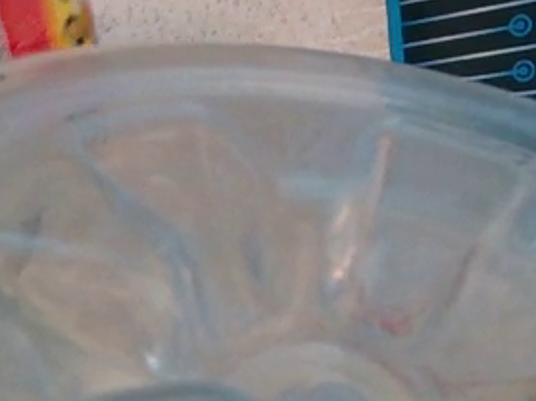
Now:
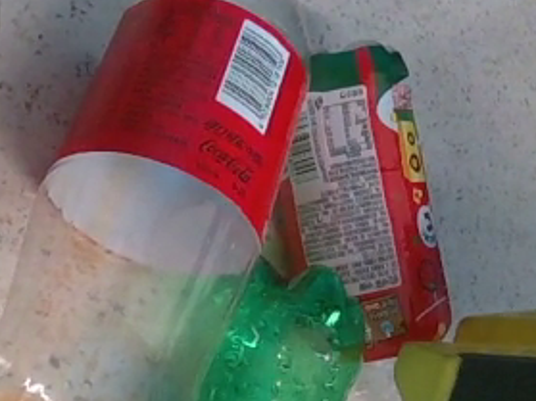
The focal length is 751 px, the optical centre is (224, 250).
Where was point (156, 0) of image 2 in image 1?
out of view
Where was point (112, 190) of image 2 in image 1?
out of view
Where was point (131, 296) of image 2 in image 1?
out of view
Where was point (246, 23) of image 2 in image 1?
out of view
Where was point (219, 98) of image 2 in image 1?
out of view
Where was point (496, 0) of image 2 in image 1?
out of view
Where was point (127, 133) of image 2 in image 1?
out of view
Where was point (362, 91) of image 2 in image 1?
out of view
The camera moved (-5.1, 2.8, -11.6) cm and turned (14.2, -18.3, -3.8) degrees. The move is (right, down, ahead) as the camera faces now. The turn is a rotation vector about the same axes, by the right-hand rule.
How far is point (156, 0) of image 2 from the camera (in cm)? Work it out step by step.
Match in image 1: out of view, so can't triangulate
Estimated depth ≈ 23.7 cm
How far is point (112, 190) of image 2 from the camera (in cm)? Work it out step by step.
Match in image 1: out of view, so can't triangulate
Estimated depth ≈ 21.0 cm
